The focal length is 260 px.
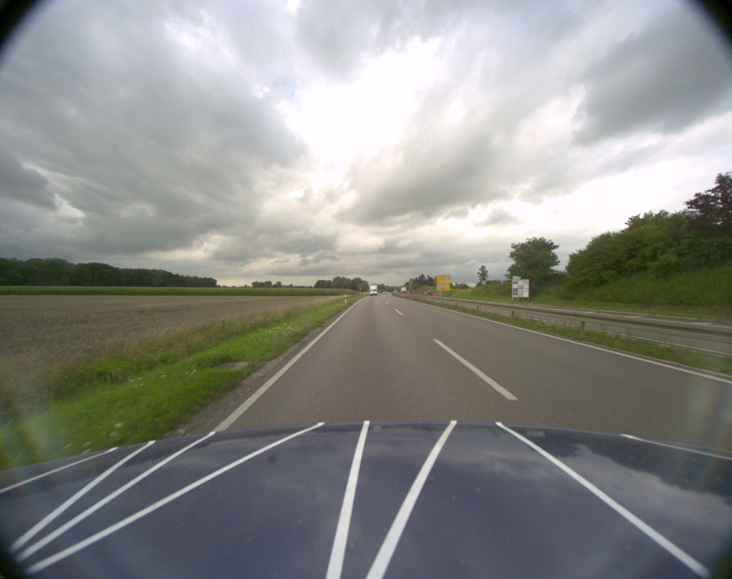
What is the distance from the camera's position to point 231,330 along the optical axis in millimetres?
10551

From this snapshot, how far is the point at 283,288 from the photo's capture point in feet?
229

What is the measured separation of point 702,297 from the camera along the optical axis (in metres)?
19.7

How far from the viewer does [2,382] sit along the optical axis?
414 centimetres

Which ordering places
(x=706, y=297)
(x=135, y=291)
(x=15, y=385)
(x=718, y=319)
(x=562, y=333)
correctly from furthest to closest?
(x=135, y=291) → (x=706, y=297) → (x=718, y=319) → (x=562, y=333) → (x=15, y=385)

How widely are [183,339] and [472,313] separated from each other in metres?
14.0

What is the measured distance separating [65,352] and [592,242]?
1639 inches

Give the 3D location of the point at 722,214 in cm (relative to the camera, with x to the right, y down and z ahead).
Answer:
(2900, -633, 2101)

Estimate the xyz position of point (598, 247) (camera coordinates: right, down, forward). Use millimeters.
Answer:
(26137, -5027, 29052)

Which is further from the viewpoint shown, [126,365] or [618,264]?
[618,264]

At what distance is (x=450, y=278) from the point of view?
70.1 m

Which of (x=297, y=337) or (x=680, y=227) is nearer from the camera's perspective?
(x=297, y=337)

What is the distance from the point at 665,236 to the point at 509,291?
2223 cm

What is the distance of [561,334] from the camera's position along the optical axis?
906 cm

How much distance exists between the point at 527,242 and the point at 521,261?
326cm

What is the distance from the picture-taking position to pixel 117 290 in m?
60.0

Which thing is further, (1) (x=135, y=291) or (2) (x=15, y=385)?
(1) (x=135, y=291)

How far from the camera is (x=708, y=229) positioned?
22.5 meters

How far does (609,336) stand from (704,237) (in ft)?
84.2

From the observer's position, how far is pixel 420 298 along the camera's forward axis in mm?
36357

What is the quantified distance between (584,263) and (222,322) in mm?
36511

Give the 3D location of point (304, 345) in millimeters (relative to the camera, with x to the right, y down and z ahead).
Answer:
(-2021, 1667, 8175)

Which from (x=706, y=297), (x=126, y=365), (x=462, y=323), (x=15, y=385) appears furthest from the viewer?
(x=706, y=297)
